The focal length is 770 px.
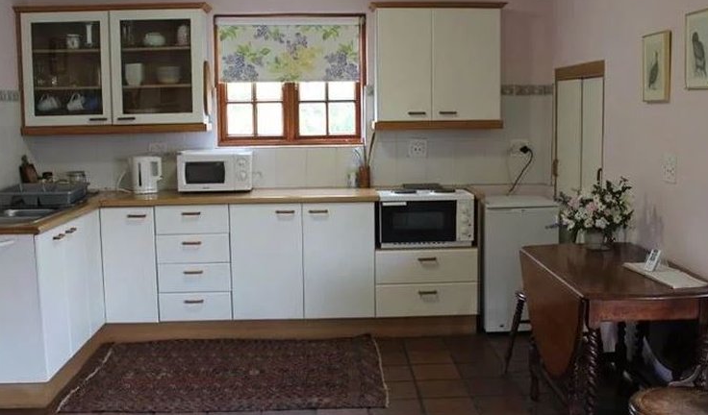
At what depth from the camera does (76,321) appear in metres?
4.07

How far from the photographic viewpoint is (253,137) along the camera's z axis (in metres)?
5.11

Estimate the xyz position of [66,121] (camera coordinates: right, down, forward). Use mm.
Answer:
(-1756, -527, 4764)

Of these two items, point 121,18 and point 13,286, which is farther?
point 121,18

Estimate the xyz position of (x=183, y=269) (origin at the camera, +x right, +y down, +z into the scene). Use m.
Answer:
(-1.00, 0.36, 4.56)

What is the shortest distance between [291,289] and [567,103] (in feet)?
6.51

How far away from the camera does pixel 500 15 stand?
187 inches

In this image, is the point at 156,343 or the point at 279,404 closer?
the point at 279,404

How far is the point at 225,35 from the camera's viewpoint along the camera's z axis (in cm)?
491

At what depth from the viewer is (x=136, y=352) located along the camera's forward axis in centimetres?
444

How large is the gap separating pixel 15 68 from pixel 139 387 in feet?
7.04

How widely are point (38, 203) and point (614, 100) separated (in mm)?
3137

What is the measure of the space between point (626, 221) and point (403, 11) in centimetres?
198

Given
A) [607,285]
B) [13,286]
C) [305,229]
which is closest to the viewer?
[607,285]

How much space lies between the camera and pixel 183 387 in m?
3.90

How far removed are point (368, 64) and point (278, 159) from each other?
2.79ft

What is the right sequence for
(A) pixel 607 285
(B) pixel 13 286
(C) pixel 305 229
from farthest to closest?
(C) pixel 305 229 > (B) pixel 13 286 > (A) pixel 607 285

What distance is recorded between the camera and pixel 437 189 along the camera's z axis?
4794 mm

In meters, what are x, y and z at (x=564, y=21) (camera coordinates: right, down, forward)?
(1.27, -1.13, 4.65)

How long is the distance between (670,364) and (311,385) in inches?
67.0

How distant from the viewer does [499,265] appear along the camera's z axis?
456 cm

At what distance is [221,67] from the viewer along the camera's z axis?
195 inches

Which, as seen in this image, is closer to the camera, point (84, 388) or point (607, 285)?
point (607, 285)
